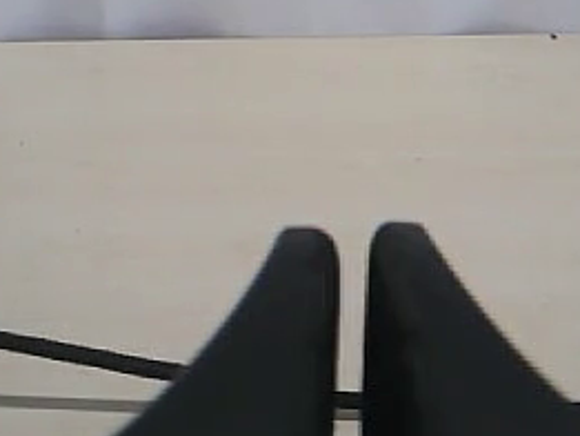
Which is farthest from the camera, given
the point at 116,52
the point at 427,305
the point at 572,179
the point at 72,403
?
the point at 116,52

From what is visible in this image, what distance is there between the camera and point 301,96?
658 mm

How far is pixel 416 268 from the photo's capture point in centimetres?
10.6

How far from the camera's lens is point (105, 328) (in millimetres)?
481

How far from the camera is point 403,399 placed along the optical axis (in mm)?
89

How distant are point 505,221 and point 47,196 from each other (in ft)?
0.762

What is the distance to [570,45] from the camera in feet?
2.329

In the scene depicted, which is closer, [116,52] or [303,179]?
[303,179]

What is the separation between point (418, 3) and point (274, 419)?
66.1 cm

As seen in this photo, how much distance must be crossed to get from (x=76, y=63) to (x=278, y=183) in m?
0.207

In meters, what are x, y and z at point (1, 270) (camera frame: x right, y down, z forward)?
(-0.133, 0.023, 0.519)

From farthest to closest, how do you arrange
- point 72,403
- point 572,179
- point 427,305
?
point 572,179
point 72,403
point 427,305

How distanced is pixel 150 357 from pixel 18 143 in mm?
209

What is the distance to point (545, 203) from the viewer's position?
0.549 m

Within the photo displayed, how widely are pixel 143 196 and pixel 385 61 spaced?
0.206 metres

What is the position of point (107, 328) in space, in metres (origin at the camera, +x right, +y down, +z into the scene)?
(-0.077, 0.045, 0.481)

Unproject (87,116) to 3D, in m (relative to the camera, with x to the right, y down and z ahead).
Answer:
(-0.119, -0.059, 0.645)

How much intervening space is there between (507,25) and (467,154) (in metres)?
0.170

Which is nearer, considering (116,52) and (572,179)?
(572,179)

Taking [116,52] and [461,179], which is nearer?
[461,179]

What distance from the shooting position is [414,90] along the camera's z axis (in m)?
0.661

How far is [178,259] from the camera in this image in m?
0.521

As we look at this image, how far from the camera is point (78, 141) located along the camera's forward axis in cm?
62.2
